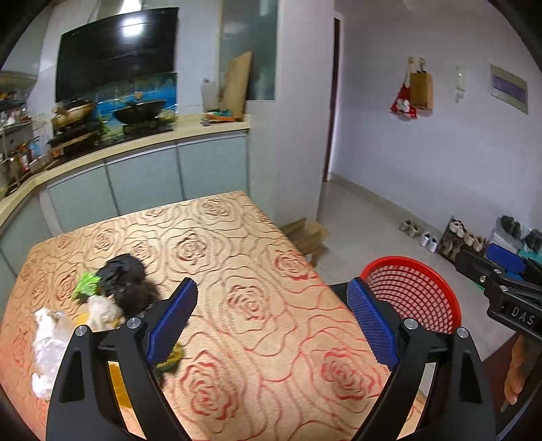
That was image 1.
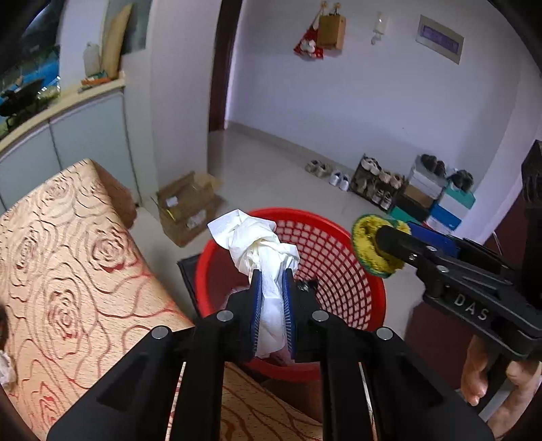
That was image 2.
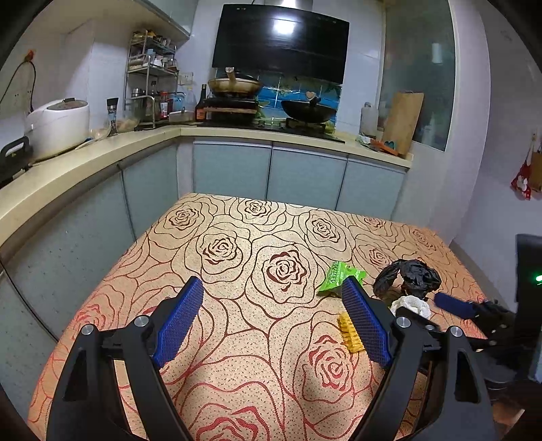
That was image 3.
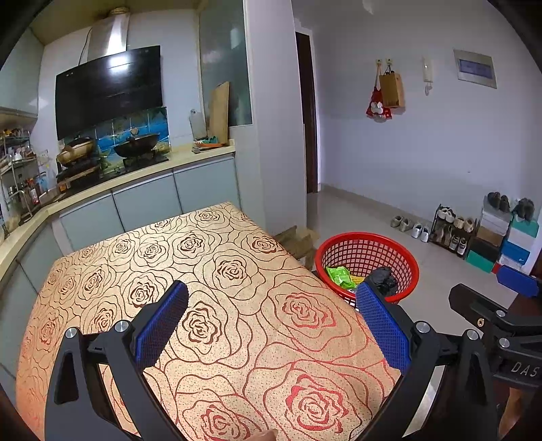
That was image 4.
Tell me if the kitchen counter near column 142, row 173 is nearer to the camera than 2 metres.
Yes

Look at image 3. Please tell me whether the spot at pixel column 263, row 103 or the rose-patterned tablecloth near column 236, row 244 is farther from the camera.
The spot at pixel column 263, row 103

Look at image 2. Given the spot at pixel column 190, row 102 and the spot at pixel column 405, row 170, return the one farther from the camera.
The spot at pixel column 405, row 170

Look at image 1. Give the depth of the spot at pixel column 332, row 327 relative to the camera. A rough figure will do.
0.22 metres

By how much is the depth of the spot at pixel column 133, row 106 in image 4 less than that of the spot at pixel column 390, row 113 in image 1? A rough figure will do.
0.47 metres

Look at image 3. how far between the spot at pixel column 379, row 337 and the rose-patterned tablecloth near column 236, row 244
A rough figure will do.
0.27 metres

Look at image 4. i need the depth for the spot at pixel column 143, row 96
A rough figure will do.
1.06 metres

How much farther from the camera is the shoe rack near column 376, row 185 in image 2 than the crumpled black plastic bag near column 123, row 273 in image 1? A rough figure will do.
1.27 metres

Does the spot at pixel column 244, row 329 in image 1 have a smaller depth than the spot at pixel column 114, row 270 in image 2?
No

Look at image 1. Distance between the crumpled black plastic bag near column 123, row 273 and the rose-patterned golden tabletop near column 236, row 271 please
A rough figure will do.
0.16 metres

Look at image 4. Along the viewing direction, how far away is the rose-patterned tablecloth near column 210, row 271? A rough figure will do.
0.36 metres

